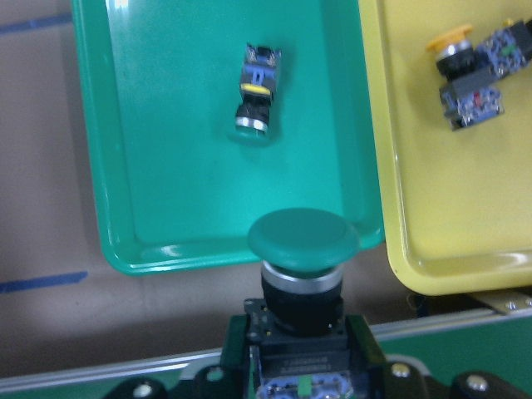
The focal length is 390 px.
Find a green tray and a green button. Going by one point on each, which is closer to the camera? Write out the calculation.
Green tray: at (181, 191), depth ≈ 35.4 cm
Green button: at (303, 240), depth ≈ 13.7 cm
Depths: 13.7 < 35.4
Closer: green button
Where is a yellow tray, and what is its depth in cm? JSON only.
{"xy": [457, 187], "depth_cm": 34.3}
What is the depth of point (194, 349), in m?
0.358
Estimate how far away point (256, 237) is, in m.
0.143
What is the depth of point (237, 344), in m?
0.130
